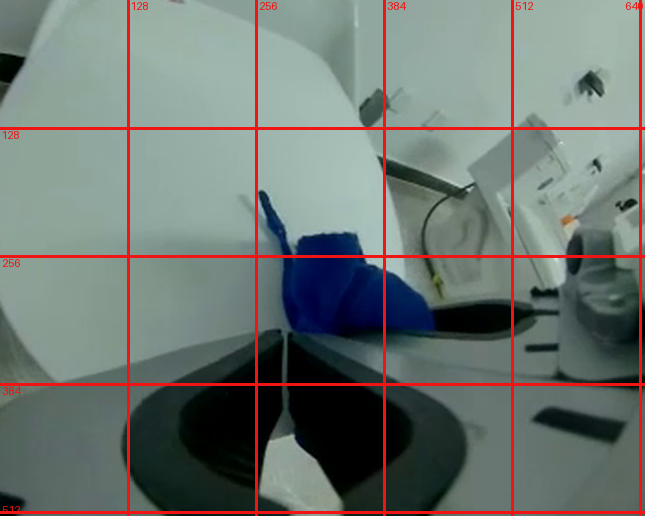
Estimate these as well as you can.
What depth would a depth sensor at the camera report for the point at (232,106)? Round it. Roughly 20 cm.
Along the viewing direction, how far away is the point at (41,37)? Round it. Roughly 11 cm.
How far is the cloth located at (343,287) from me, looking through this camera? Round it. Roughly 14 cm.
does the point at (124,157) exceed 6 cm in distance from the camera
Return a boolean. True
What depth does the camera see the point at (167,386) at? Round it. Roughly 7 cm.
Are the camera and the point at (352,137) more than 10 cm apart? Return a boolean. True
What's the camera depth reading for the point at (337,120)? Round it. Roughly 30 cm.
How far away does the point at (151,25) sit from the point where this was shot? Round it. Roughly 17 cm.
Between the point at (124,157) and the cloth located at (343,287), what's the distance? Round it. Roughly 15 cm.
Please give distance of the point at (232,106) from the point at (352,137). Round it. Roughly 15 cm.
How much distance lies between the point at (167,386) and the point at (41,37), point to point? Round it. Roughly 29 cm.
